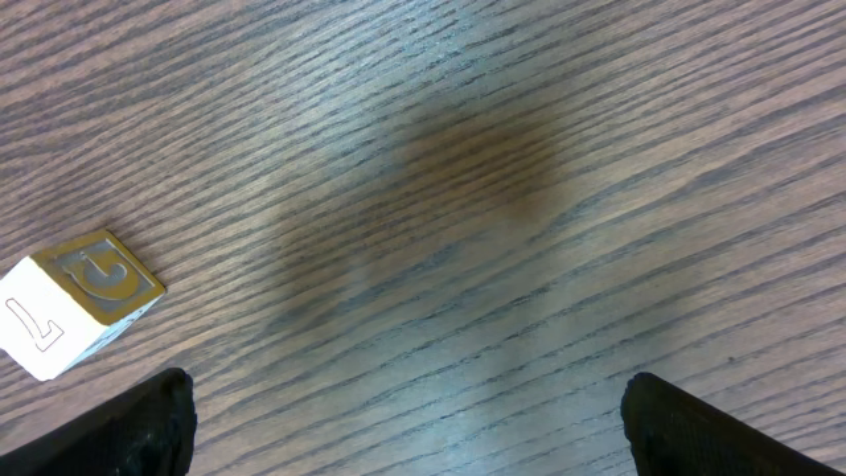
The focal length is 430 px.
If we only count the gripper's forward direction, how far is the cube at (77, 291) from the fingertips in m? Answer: roughly 0.03 metres
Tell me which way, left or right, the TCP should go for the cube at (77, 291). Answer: left
